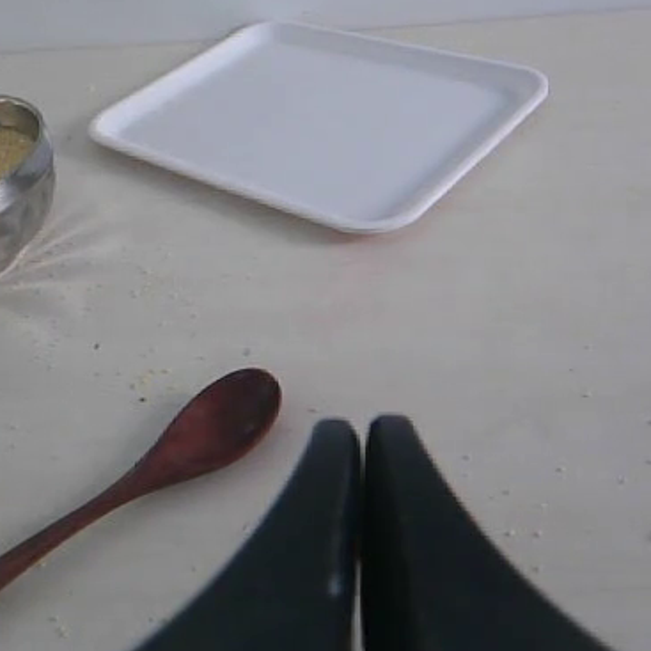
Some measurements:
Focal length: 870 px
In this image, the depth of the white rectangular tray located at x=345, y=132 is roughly 550 millimeters.
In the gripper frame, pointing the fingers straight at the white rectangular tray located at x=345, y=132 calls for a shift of 8 millimeters to the left and 52 millimeters down.
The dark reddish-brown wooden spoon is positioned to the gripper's left.
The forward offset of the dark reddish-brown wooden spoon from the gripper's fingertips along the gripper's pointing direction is 215 millimeters.
